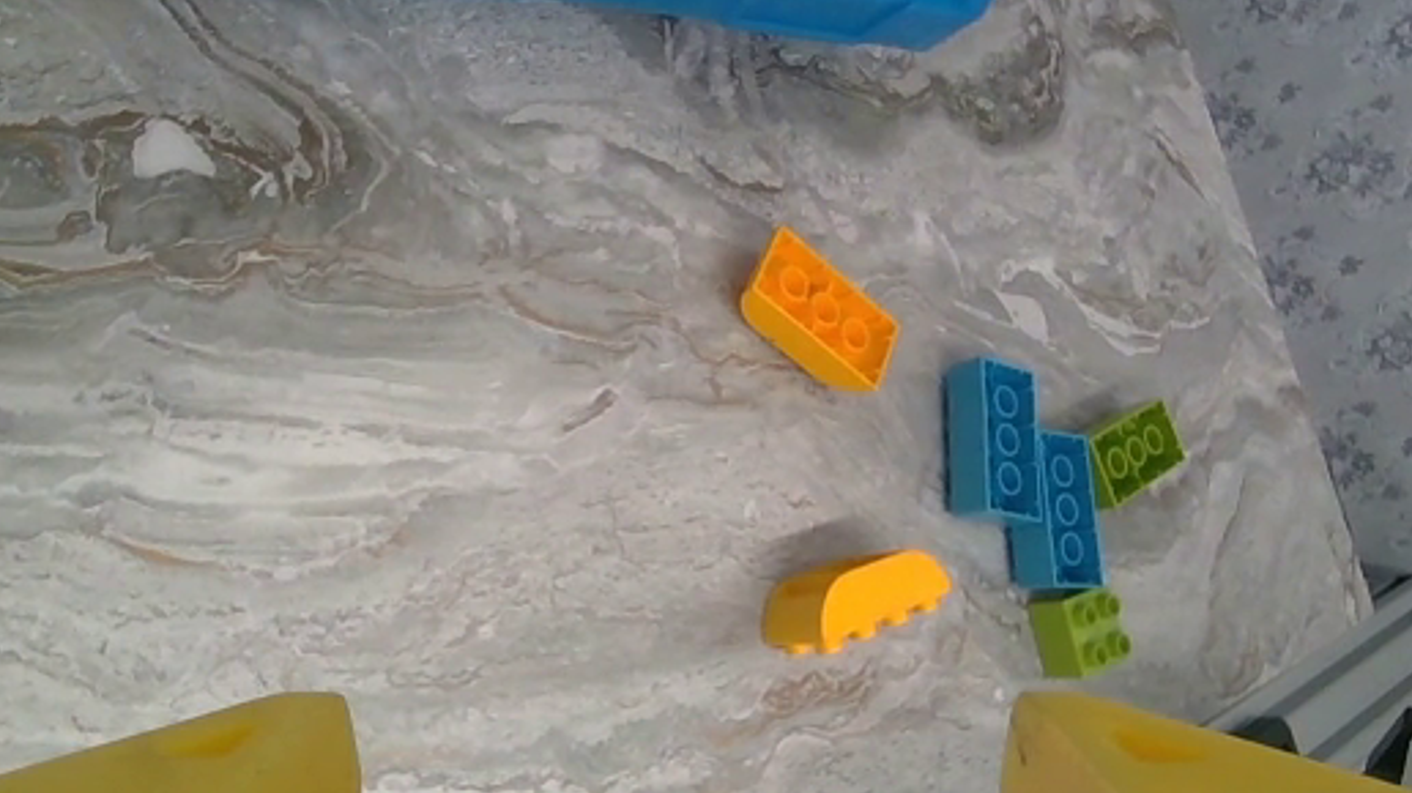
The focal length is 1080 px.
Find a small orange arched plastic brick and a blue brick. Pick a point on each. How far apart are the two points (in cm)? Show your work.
Small orange arched plastic brick: pixel (830, 605), depth ≈ 35.0 cm
Blue brick: pixel (989, 395), depth ≈ 43.4 cm
Gap in the image plane ≈ 10.1 cm
Depth gap = 43.4 − 35.0 = 8.4 cm
Distance = √(gap in the image plane² + depth gap²) = √(10.1² + 8.4²) = 13.1 cm
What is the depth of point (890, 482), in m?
0.421
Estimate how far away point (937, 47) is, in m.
0.508
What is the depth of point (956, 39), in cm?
51.8
